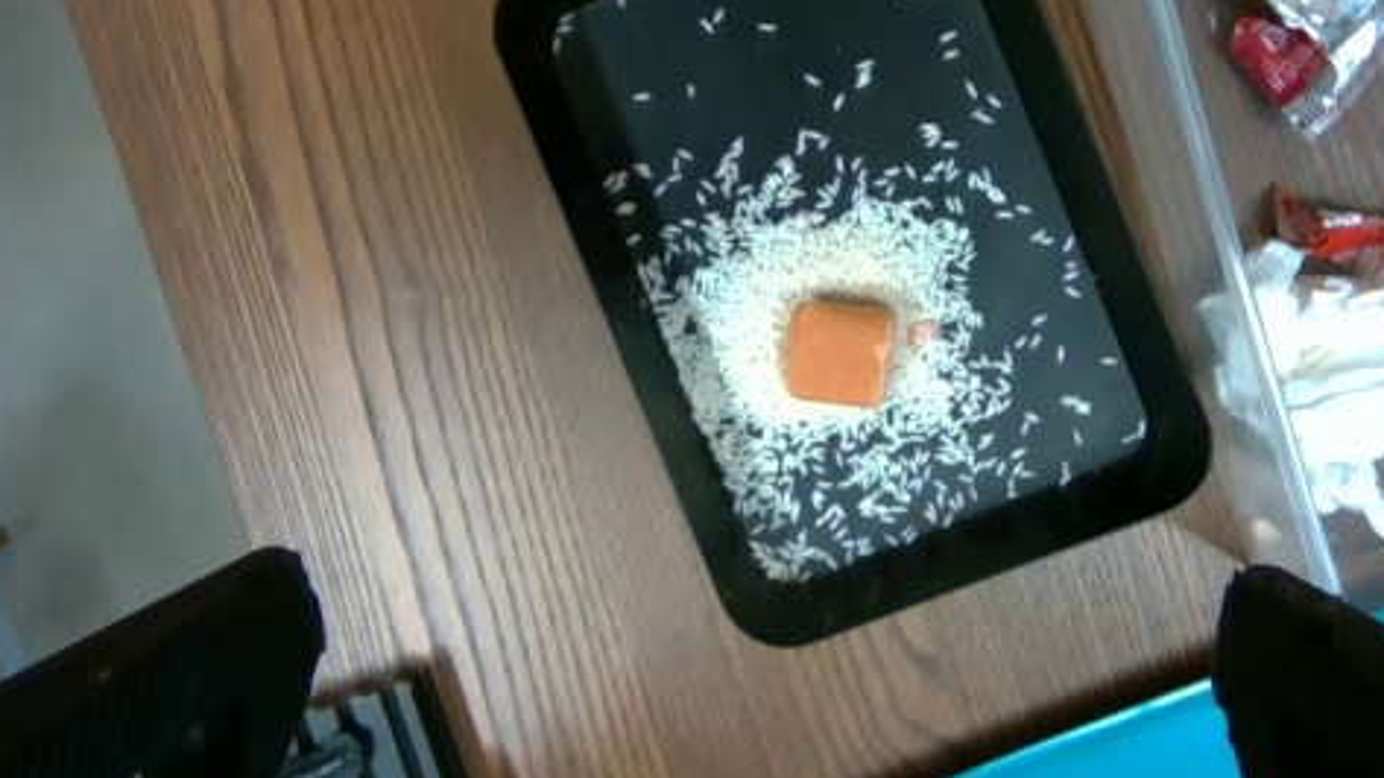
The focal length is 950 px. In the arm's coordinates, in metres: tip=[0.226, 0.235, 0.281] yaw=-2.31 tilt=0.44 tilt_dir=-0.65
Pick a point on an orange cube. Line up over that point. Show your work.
Orange cube: at (841, 334)
Spot straight below the gripper: (797, 344)
Error right in the image ≈ 0.016 m
Error up in the image ≈ 0.004 m
Image right, in the arm's axes = (cos(yaw), sin(yaw)) = (cos(-2.31), sin(-2.31)) = (-0.674, -0.739)
Image up, in the arm's axes = (-sin(yaw), cos(yaw)) = (0.739, -0.674)
Move = error right · image right + error up · image up = 0.016 · (-0.674, -0.739) + 0.004 · (0.739, -0.674) = (-0.008, -0.015) m
New position = tip + move = (0.226, 0.235) + (-0.008, -0.015) = (0.218, 0.220) m
Distance to move = √((-0.008)² + (-0.015)²) = 0.017 m
Lined up before the move (within 0.02 m)? 0.017 < 0.02, so yes
